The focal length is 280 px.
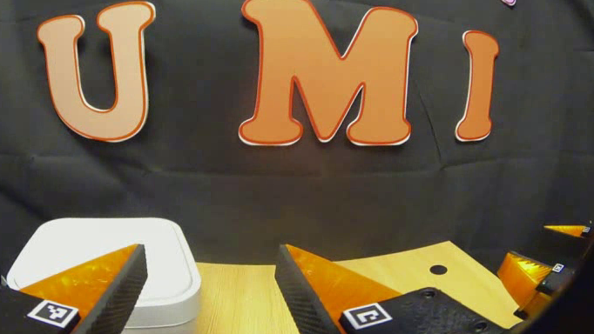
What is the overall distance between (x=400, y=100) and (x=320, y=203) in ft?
0.746

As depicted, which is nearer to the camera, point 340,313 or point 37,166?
point 340,313

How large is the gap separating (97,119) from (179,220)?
229 millimetres

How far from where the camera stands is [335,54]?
36.5 cm

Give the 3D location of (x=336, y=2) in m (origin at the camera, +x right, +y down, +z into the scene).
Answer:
(0.077, -0.260, 0.339)

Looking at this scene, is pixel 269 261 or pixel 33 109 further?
pixel 269 261

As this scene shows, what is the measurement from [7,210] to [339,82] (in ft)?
2.277

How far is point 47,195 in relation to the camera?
14.04 inches

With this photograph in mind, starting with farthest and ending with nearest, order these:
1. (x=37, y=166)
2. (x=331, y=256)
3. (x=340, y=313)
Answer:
(x=331, y=256), (x=37, y=166), (x=340, y=313)

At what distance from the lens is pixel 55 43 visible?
267 mm

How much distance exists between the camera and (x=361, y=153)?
44.7 cm

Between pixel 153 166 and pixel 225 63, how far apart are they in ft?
0.674

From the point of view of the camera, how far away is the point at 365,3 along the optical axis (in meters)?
0.350

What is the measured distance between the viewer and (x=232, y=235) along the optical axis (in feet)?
1.510

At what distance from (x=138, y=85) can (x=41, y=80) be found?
0.197m

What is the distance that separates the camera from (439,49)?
0.409 meters

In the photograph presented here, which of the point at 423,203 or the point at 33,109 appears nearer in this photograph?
the point at 33,109

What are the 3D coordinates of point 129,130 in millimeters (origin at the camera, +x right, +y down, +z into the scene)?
(-239, -55, 344)

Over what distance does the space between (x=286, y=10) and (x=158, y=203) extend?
38.9cm

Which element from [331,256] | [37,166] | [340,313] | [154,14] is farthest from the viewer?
[331,256]

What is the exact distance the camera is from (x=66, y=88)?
303mm

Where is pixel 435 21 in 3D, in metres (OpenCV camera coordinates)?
(0.270, -0.258, 0.388)

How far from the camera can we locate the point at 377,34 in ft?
1.191
